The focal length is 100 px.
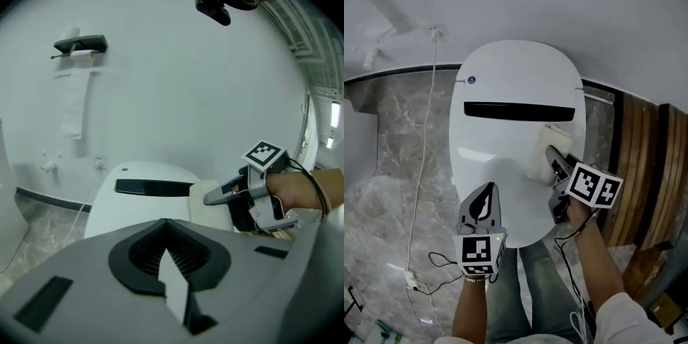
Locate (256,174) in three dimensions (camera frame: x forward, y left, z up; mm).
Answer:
(142, -138, -4)

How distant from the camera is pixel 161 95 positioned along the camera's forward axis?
427mm

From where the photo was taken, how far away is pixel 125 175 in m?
0.293

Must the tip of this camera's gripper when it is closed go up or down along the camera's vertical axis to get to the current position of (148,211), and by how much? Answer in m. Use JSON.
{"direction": "down", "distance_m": 0.044}

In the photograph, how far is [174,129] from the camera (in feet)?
1.699

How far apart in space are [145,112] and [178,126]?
18.1cm

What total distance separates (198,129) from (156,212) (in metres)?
0.495

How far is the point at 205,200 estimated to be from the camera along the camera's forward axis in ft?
0.732

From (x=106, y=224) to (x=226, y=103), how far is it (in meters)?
0.777

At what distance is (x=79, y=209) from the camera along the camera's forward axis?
589 millimetres

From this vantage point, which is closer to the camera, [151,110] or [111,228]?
[111,228]

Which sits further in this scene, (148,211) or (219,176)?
(219,176)

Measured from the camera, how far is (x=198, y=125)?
0.537 m

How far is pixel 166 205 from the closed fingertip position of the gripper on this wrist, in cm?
15.8

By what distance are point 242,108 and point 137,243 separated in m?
0.842

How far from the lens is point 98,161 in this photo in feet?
1.600

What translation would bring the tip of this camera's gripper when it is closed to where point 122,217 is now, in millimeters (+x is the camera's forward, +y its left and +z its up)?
(87, 109, -48)

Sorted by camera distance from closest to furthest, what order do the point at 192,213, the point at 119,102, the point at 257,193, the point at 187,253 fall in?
the point at 187,253, the point at 257,193, the point at 192,213, the point at 119,102

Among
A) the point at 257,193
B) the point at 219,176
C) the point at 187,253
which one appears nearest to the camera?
the point at 187,253

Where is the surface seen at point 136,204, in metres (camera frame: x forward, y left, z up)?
(0.237, 0.089, -0.082)

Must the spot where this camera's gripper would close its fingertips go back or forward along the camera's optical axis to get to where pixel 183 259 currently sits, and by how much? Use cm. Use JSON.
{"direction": "back", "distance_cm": 3.6}

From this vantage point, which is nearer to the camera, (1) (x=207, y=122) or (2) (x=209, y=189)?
(2) (x=209, y=189)

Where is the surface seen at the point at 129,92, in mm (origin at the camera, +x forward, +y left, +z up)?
(385, 194, 382)

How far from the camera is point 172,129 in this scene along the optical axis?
51.4 cm

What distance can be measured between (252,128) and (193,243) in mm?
902

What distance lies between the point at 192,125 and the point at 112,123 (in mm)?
414

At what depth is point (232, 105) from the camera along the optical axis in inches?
20.66
